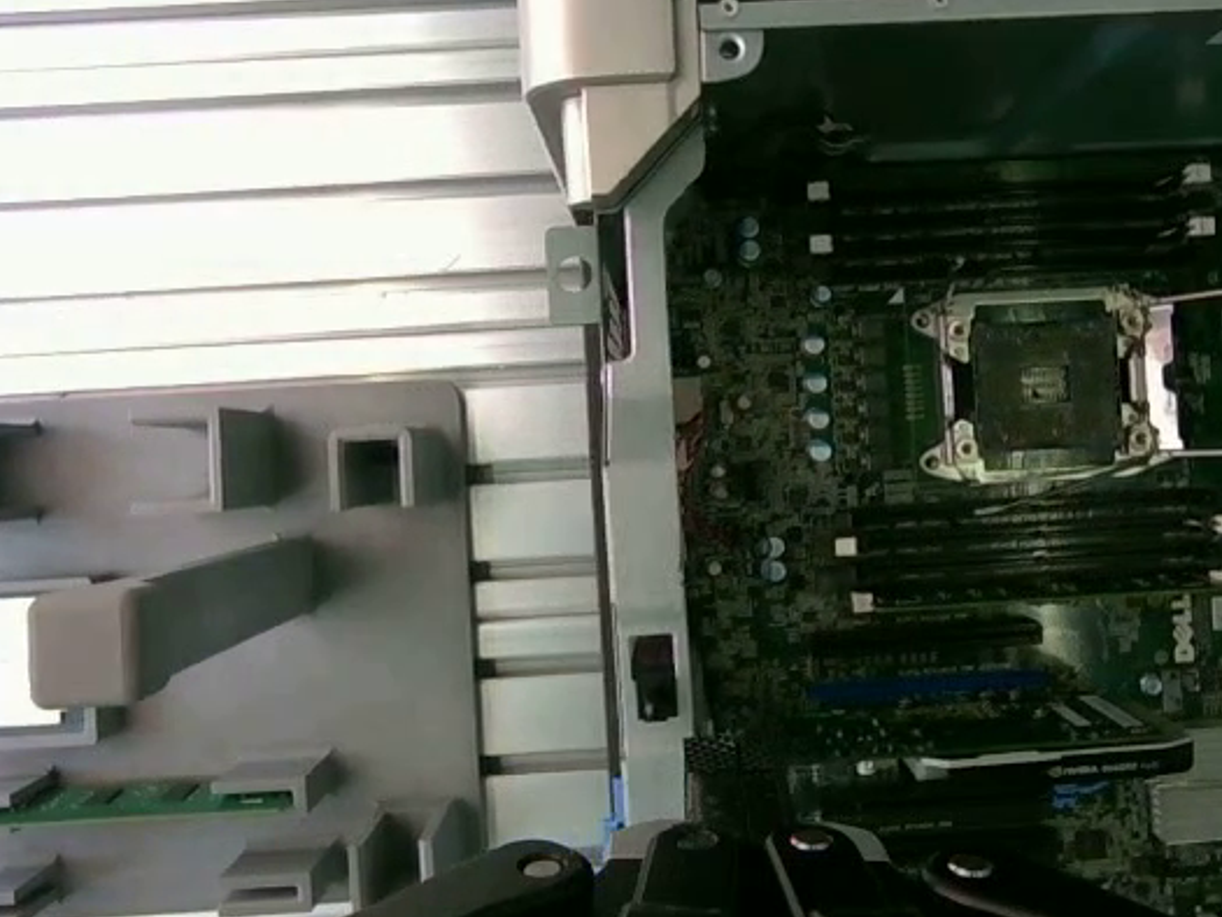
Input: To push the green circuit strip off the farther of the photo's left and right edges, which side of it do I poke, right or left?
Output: left
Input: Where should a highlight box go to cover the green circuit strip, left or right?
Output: left
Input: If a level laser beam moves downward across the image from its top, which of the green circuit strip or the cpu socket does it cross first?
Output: the cpu socket
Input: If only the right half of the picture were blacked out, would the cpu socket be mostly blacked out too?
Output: yes
